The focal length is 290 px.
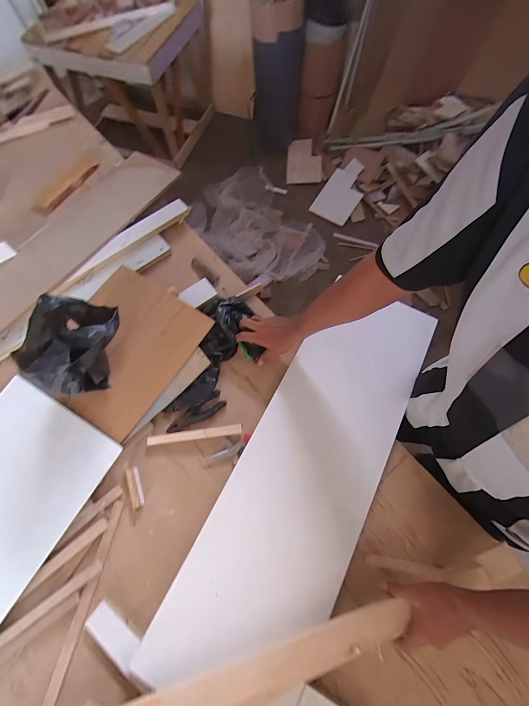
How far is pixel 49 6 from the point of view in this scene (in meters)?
1.334

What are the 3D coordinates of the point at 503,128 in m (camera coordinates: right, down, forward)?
(0.191, -0.179, 0.231)

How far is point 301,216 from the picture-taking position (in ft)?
5.869

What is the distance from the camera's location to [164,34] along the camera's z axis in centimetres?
114.7

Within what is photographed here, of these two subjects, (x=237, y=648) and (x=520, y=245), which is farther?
(x=237, y=648)

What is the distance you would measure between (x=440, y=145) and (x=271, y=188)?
0.937 m

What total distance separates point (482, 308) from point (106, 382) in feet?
2.252

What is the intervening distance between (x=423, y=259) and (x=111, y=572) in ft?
2.535

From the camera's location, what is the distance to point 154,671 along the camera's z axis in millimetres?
482

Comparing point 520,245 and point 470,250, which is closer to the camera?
point 520,245

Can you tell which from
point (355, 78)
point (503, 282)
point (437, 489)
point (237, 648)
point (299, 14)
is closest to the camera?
point (503, 282)

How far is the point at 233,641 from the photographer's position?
49.0cm

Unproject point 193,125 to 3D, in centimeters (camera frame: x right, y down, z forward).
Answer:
(-44.1, -141.3, 180.0)

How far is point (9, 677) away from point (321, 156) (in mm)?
2460

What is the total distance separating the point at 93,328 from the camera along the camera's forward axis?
1.812ft

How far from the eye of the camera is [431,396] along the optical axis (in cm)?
58.6

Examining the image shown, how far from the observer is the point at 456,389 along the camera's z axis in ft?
1.349

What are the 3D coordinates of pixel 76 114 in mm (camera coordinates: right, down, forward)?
(-633, -802, 972)

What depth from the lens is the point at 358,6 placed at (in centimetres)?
140.0

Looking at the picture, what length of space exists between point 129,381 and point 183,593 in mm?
440

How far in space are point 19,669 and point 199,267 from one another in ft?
2.979

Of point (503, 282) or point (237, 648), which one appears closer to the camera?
point (503, 282)

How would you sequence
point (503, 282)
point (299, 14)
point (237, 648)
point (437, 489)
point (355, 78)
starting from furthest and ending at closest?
point (355, 78)
point (299, 14)
point (437, 489)
point (237, 648)
point (503, 282)
